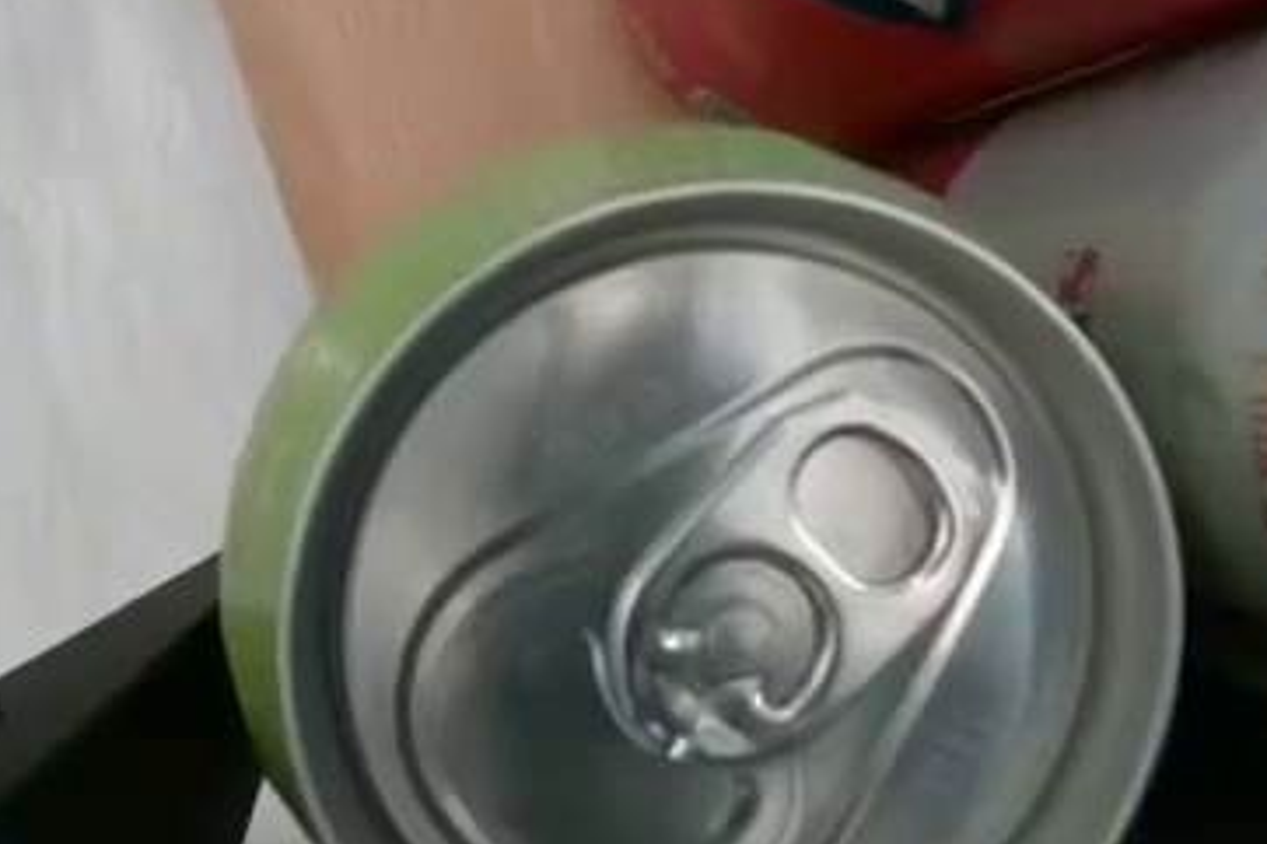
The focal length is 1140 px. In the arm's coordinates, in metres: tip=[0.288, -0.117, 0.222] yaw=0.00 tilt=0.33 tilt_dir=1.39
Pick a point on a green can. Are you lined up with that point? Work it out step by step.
Green can: at (708, 593)
Spot straight below the gripper: (637, 607)
Gap right in the image: about -0.001 m
Gap up in the image: about 0.008 m
Image right, in the arm's axes = (cos(yaw), sin(yaw)) = (cos(0.00), sin(0.00)) = (1.000, 0.000)
Image up, in the arm's axes = (-sin(yaw), cos(yaw)) = (0.000, 1.000)
Move = gap right * image right + gap up * image up = -0.001 * (1.000, 0.000) + 0.008 * (0.000, 1.000) = (-0.001, 0.008) m
Target = tip + move = (0.288, -0.117) + (-0.001, 0.008) = (0.287, -0.109) m
Length of the move = sqrt((-0.001)^2 + 0.008^2) = 0.008 m
Lined up (within 0.02 m)? 0.008 < 0.02, so yes
